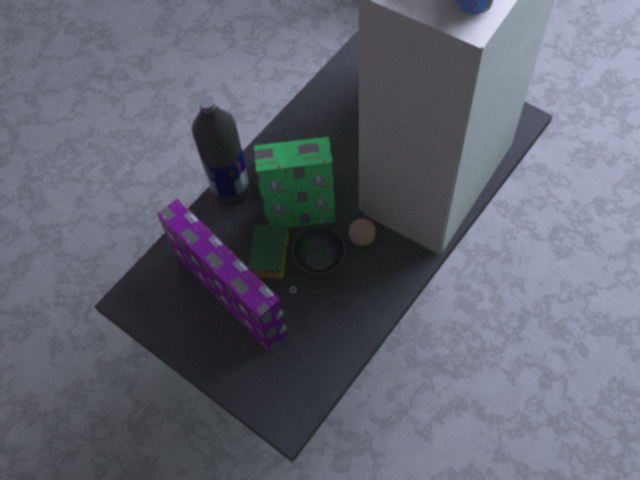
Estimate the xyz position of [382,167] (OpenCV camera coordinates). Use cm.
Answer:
(11.9, -13.8, 145.8)

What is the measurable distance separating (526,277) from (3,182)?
173.2 cm

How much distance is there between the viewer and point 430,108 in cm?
122.8

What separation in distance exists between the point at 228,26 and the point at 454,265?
1264mm

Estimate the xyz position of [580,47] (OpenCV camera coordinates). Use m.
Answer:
(0.930, -0.687, 2.725)

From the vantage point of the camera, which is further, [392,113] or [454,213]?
[454,213]

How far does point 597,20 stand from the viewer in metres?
2.781

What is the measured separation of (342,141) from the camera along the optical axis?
175.2 centimetres

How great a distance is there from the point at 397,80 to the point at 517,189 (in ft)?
4.399

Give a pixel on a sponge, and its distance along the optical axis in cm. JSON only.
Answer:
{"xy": [269, 251], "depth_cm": 158.0}

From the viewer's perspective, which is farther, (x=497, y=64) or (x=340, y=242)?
(x=340, y=242)

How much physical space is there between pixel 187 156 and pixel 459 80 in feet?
5.198

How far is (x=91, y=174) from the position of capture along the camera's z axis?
2559 millimetres

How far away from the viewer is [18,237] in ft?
8.055

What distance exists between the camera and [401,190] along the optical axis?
1485 mm

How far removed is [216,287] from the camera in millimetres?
1495

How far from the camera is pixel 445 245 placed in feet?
5.239
